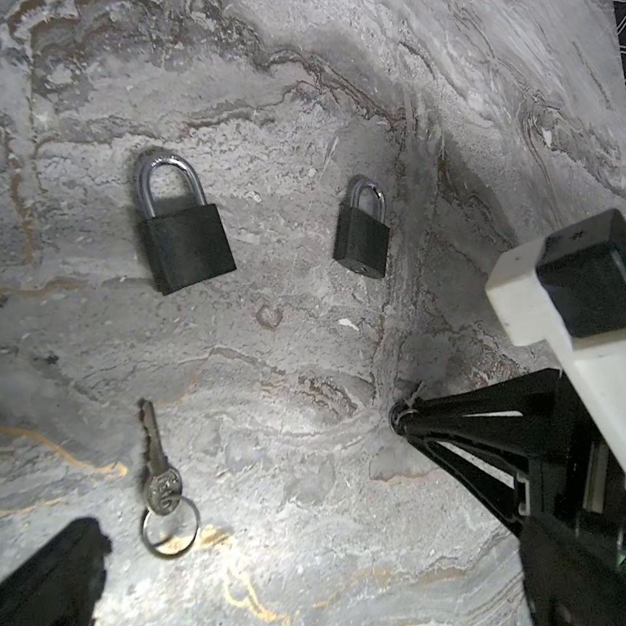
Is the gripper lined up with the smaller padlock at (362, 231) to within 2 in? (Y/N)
Y.
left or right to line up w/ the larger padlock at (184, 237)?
Left.
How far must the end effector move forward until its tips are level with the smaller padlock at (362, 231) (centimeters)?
16.4 cm.
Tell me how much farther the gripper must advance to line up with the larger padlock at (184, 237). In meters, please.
0.102 m.
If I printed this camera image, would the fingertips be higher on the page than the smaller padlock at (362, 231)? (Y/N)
N.
